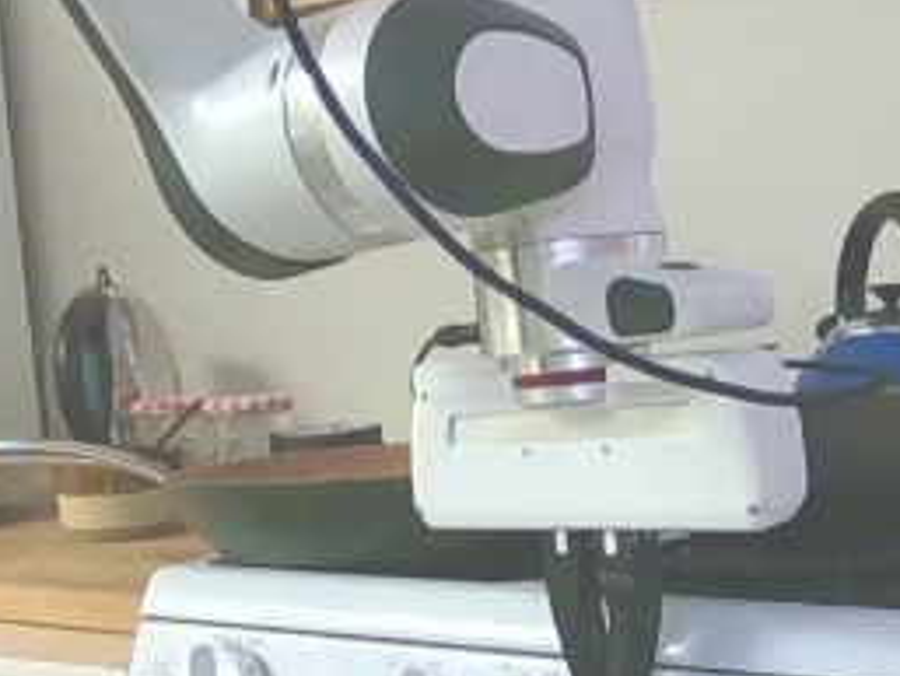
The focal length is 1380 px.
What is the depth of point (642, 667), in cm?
62.2
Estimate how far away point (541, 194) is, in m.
0.533
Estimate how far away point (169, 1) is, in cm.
54.4
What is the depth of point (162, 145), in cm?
56.2
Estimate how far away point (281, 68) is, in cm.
52.0
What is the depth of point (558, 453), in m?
0.608
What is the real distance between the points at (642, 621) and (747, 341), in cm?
13.6
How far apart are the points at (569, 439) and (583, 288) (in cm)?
7.3
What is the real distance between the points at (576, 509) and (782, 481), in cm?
9.9
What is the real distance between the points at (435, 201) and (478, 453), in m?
0.163
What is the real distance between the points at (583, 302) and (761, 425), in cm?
8.8
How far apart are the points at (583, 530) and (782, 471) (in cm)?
10.5
